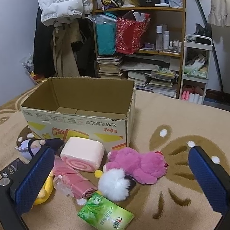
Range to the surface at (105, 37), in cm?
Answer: 107.5 centimeters
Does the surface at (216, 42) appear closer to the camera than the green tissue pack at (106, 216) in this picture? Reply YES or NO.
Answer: NO
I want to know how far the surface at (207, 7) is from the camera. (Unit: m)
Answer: 0.859 meters
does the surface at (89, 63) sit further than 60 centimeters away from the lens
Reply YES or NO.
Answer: YES
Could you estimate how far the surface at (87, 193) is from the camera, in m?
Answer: 0.253 meters
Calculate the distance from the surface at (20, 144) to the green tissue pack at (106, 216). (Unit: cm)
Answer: 29.7 centimeters
